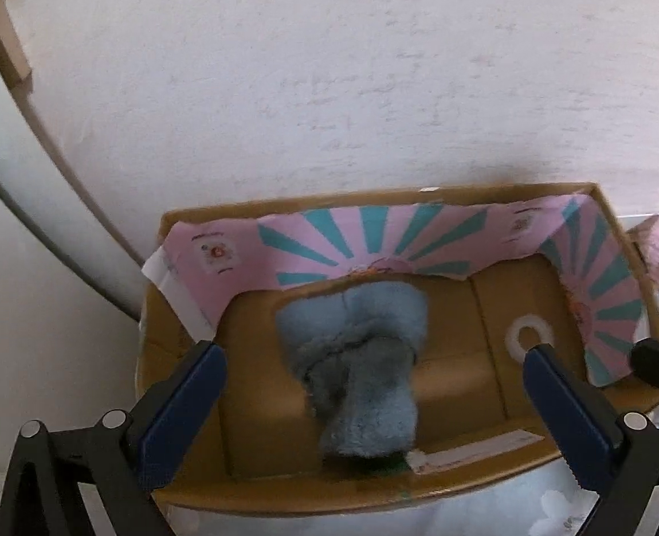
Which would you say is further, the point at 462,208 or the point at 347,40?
the point at 462,208

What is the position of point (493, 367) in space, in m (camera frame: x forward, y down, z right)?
(0.273, 0.086, 0.140)

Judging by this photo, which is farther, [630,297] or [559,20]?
[630,297]

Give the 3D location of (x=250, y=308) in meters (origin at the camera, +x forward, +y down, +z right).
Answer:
(0.310, 0.035, -0.072)

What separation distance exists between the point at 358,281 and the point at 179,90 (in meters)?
0.209

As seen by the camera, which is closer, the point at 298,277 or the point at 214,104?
the point at 214,104

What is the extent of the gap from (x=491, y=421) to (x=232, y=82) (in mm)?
306

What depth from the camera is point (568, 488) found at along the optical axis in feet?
0.674

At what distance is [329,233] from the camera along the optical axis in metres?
0.256

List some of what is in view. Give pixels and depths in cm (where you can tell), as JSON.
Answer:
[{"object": "cardboard box", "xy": [283, 490]}, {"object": "blue fleece slipper sock", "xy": [356, 353]}, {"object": "textured wall", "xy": [405, 65], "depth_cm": 16.3}]

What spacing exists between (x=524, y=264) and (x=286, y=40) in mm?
295

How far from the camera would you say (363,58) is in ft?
0.529

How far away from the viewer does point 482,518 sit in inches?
8.23

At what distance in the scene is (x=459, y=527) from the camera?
209mm

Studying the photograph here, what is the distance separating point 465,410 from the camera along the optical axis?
256mm

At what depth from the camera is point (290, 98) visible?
0.598ft

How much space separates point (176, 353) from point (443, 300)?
9.02 inches

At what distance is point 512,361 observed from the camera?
273mm
